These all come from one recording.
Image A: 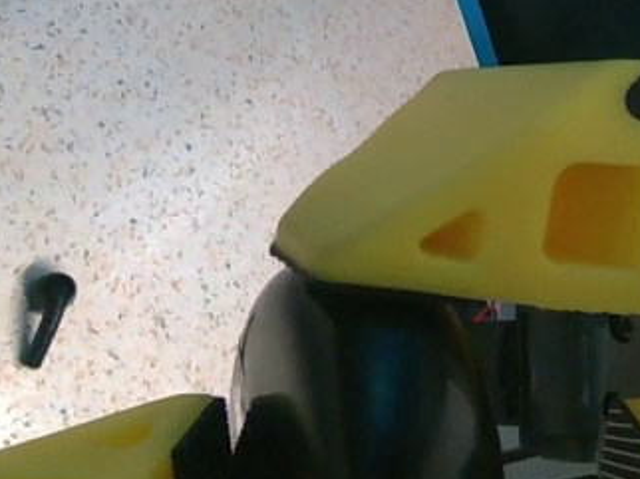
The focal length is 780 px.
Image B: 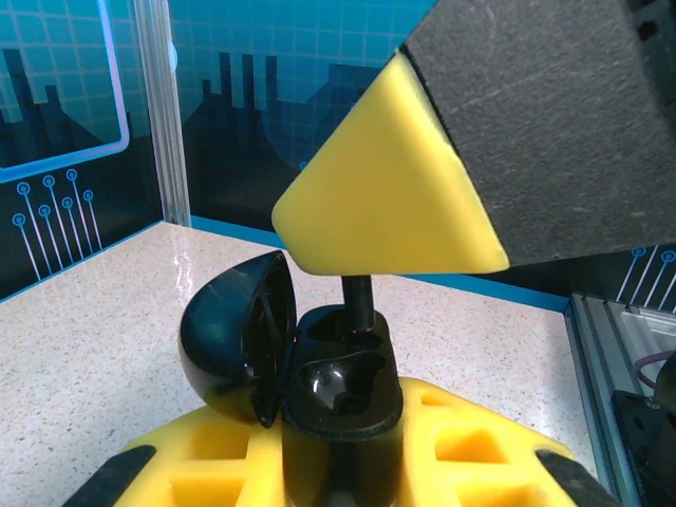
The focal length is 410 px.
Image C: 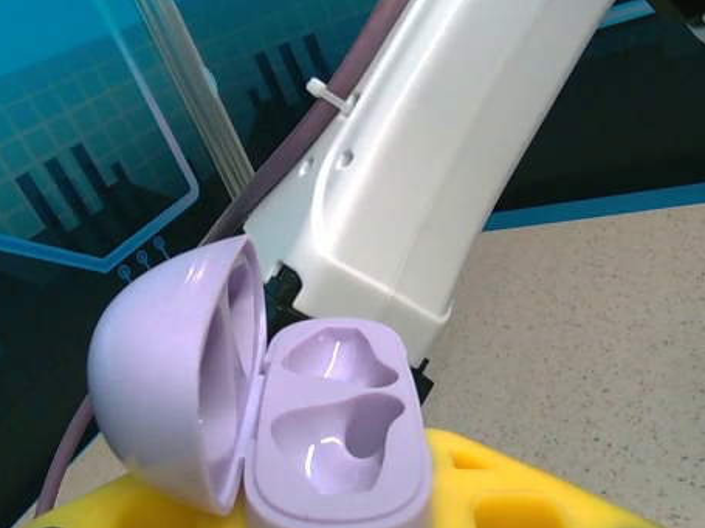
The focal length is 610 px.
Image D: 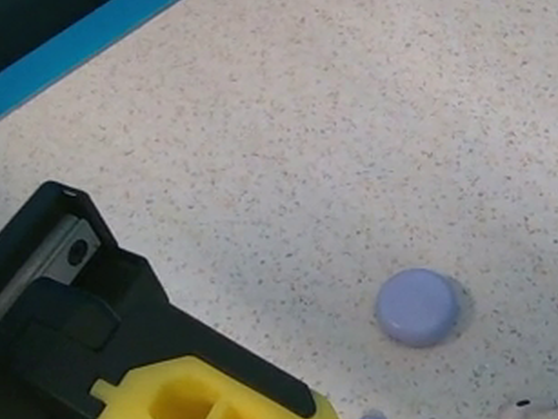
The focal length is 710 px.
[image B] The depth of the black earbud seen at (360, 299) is 9 centimetres.
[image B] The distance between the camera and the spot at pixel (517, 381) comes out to 45 centimetres.
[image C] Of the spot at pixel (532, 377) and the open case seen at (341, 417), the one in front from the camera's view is the open case seen at (341, 417).
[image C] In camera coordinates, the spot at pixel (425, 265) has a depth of 17 centimetres.
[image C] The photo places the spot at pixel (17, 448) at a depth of 65 centimetres.
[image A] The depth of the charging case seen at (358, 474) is 7 centimetres.
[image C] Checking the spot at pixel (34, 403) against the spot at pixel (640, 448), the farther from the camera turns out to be the spot at pixel (34, 403).
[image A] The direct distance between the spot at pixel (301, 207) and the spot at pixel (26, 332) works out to 22 centimetres.
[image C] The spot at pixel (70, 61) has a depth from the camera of 75 centimetres.
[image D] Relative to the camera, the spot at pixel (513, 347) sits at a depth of 41 centimetres.
